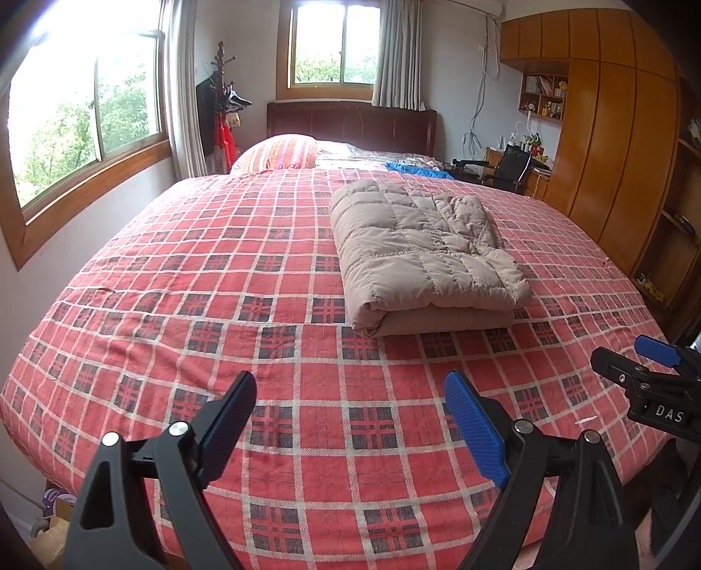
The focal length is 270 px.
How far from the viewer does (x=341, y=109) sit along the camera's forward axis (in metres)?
2.29

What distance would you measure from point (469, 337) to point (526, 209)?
67.1 cm

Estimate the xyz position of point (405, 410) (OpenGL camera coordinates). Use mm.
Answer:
(57, -110, -250)

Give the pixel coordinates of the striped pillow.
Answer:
(281, 151)

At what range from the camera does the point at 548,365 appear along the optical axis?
0.28 metres

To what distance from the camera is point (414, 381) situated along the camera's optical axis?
27.6cm

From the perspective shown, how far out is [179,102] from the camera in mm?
1276

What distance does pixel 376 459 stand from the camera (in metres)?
0.21

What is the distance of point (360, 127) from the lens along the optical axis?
241.3 cm

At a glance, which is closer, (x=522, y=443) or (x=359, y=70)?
(x=522, y=443)

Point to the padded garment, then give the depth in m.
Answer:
[421, 254], 0.297 m

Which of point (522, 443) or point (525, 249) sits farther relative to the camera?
point (525, 249)

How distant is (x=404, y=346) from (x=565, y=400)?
231mm

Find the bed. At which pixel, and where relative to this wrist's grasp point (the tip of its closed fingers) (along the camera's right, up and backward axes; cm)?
(219, 307), offset (-17.4, 2.4, -20.6)

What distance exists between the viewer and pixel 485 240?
35.5cm

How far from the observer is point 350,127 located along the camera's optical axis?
7.932 ft

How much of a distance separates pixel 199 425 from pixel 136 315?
35.4 cm

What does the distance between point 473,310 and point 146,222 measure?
73.6 centimetres

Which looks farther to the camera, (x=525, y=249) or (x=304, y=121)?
(x=304, y=121)

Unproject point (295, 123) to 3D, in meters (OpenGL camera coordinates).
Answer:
(-0.559, 1.854, -2.372)
